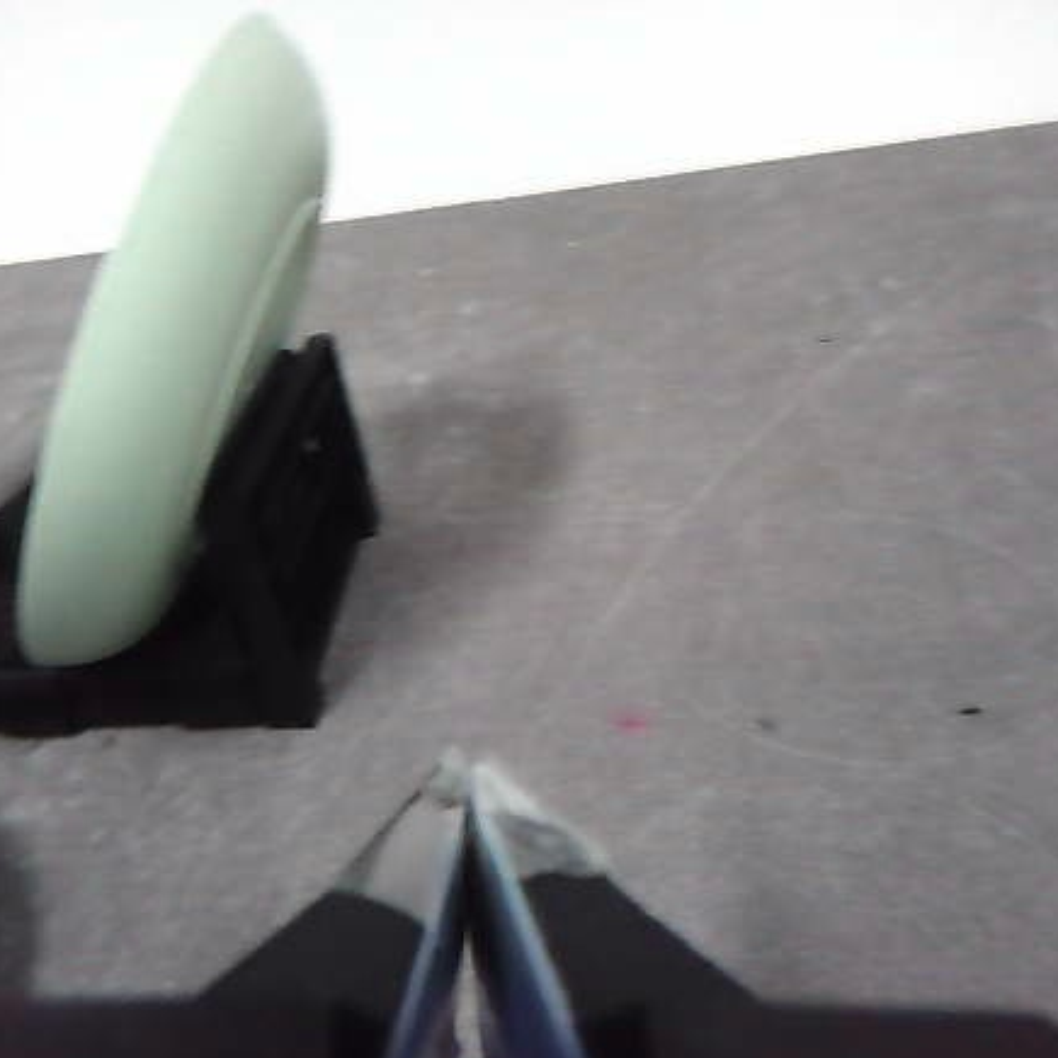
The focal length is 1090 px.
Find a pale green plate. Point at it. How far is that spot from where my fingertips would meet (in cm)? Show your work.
Where the fingertips would meet: pixel (469, 790), depth: about 13.4 cm
Pale green plate: pixel (195, 297), depth: about 24.3 cm
Forward = object depth - fingertip depth = 24.3 - 13.4 = 10.9 cm
Right of the fingertips: about -6.1 cm
Down from the fingertips: about -8.9 cm
Straight-line distance = sqrt(forward^2 + right^2 + down^2) = sqrt(10.9^2 + (-6.1)^2 + (-8.9)^2) = 15.3 cm
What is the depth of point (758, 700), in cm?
30.7
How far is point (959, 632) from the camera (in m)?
0.32
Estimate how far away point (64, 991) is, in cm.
26.4
